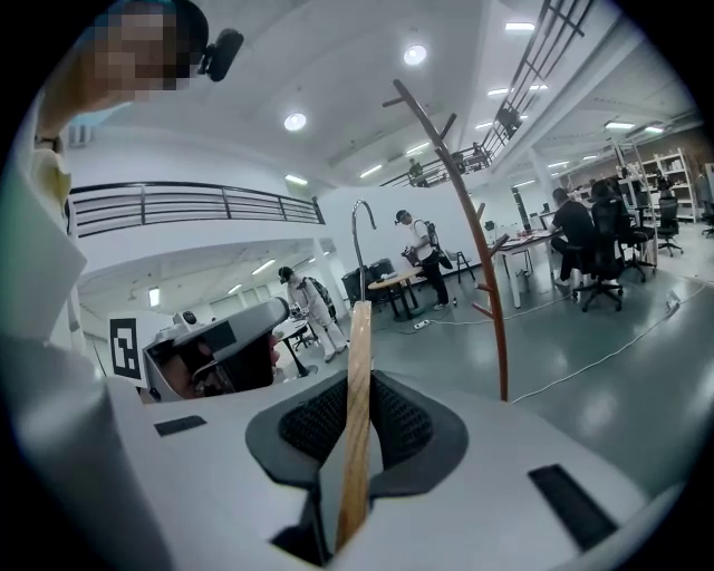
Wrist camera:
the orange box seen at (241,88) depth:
Not visible
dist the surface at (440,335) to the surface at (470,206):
1.99 m
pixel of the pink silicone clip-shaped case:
Not visible
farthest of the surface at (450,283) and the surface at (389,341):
The surface at (450,283)
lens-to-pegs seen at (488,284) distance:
0.47 m
